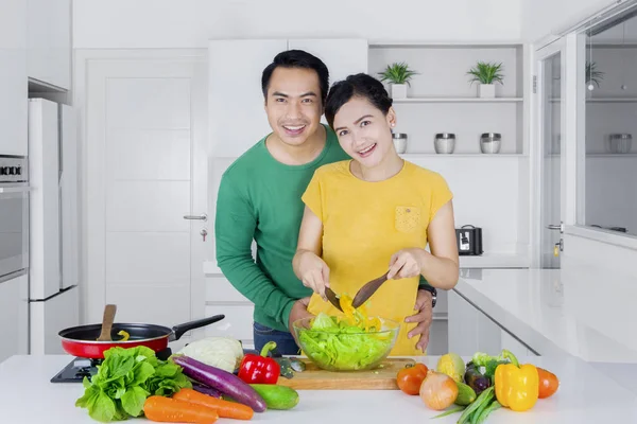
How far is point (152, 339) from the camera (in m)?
1.854
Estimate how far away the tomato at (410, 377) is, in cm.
167.3
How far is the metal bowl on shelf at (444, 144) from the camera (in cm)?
519.5
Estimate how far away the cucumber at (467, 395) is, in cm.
156.8
